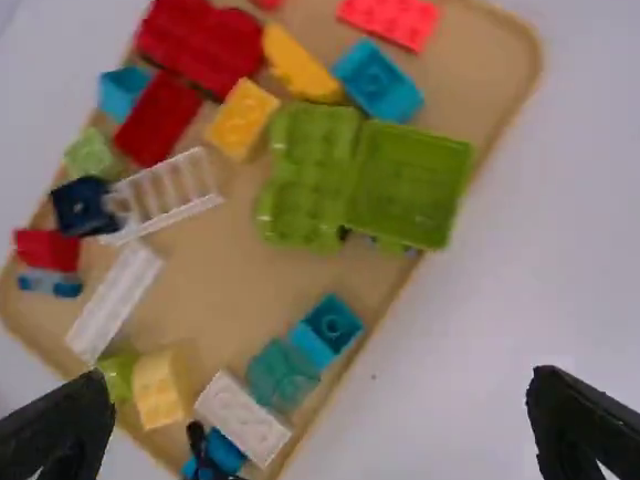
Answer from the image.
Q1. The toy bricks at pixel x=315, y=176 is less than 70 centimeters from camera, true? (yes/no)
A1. yes

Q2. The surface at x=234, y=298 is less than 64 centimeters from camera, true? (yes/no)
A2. yes

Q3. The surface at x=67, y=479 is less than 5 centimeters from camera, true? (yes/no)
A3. no

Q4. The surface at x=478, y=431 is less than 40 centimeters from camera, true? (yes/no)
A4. yes

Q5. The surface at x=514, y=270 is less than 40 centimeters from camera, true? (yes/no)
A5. yes

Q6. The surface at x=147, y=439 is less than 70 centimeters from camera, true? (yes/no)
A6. yes

